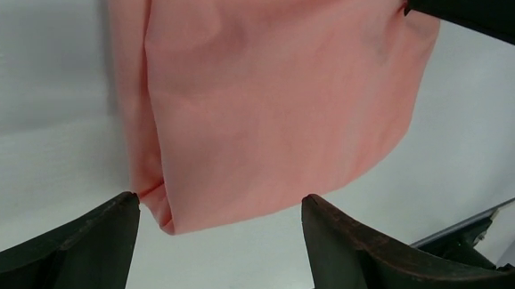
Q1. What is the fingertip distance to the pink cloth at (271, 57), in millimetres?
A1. 76

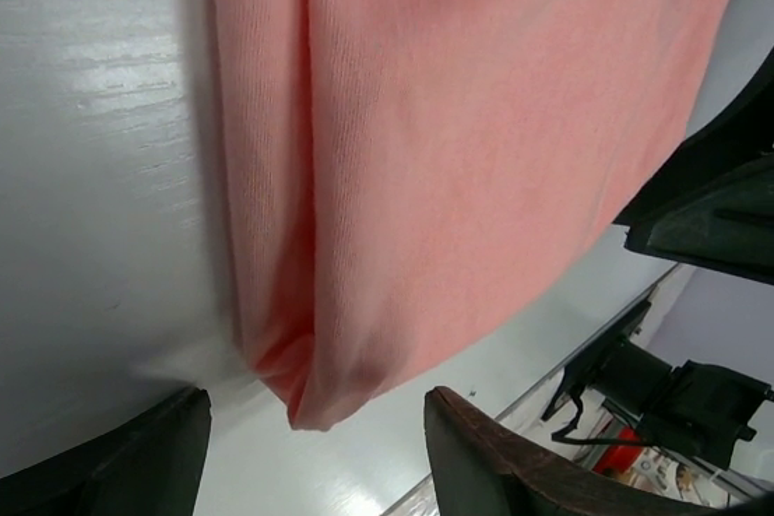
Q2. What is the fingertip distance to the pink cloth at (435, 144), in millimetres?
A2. 70

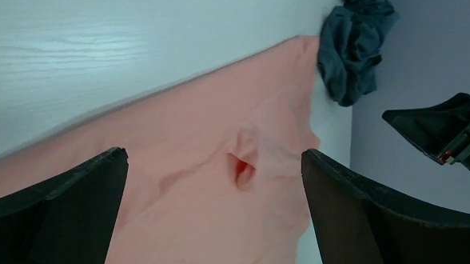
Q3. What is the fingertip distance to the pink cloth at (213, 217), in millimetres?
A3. 277

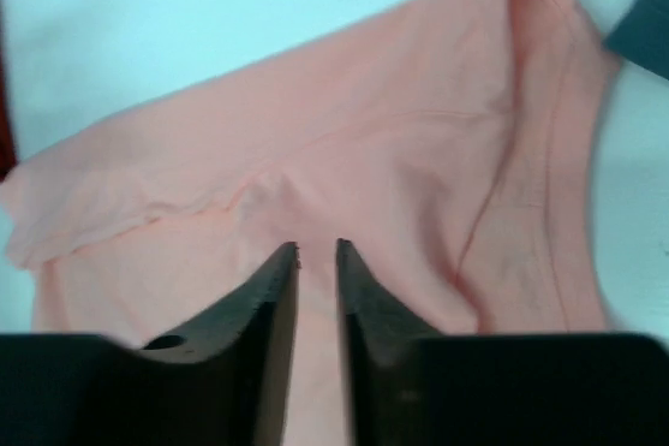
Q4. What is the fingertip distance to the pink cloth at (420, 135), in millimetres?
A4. 149

